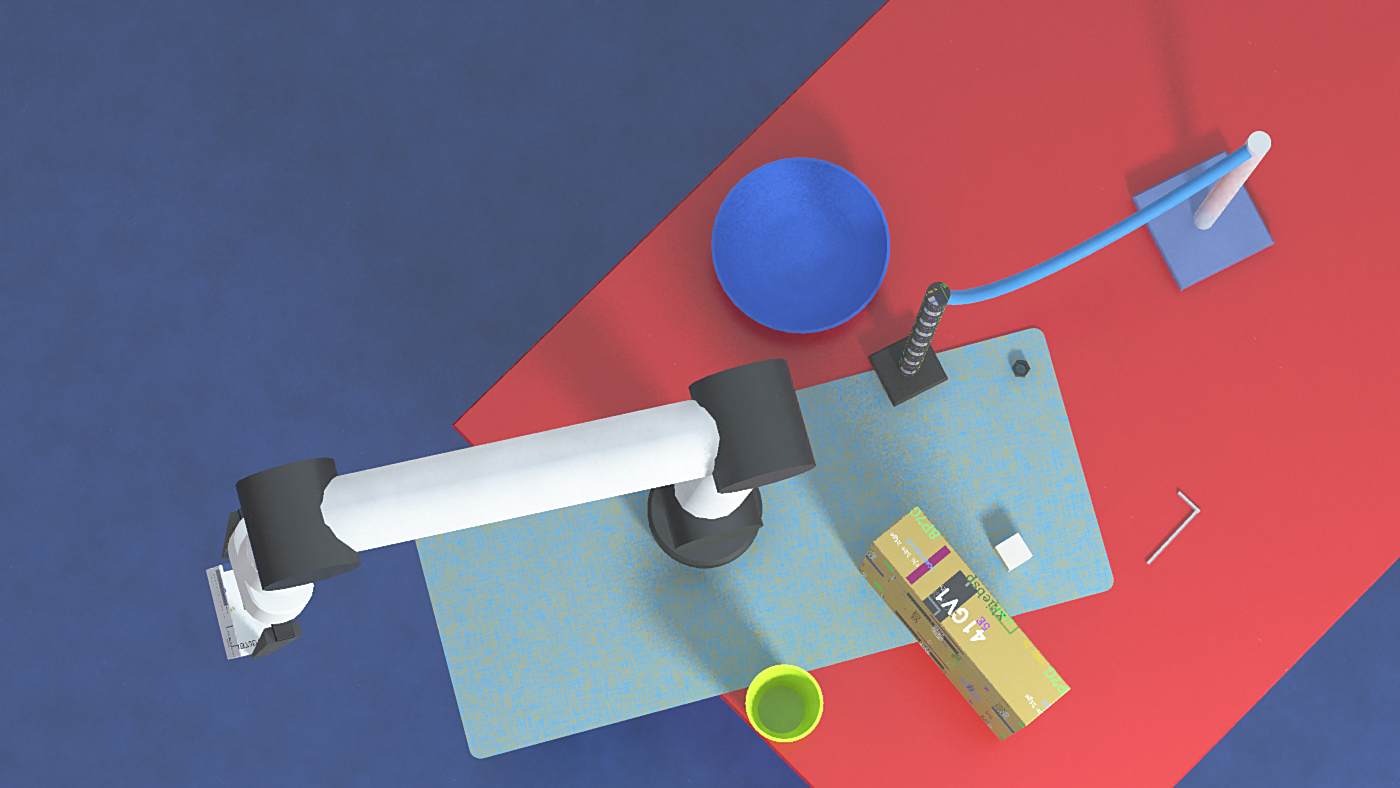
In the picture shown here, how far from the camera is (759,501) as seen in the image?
3.78 metres

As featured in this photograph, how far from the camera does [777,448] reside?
126.48 inches

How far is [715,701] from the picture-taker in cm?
459.9

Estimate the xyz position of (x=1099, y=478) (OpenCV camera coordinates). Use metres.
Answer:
(0.398, 0.084, 3.822)

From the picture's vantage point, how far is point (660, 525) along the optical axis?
3.77 m

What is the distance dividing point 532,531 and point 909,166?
0.53 m

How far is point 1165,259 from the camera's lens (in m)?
3.84

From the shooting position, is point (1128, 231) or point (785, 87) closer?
point (1128, 231)

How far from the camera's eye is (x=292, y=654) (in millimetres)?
4604

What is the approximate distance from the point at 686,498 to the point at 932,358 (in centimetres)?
39.1

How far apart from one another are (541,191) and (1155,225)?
106.9 centimetres

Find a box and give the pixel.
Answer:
[961, 625]

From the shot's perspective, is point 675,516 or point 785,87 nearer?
point 675,516

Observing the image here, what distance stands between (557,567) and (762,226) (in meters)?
0.40

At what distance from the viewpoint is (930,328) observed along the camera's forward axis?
3515mm

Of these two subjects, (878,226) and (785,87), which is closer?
(878,226)

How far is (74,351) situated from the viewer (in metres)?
4.65

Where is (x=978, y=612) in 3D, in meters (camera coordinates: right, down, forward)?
(0.256, 0.201, 3.524)

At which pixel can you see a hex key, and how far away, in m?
[1178, 529], 3.811 m
